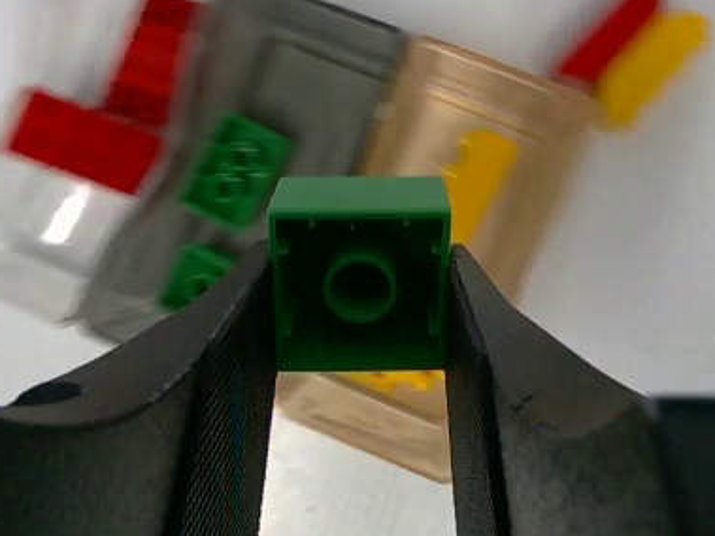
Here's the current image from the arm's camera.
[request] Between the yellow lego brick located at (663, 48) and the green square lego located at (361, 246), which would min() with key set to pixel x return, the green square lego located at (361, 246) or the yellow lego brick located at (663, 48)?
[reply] the green square lego
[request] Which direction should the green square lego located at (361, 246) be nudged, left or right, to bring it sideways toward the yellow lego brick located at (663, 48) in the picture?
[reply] right
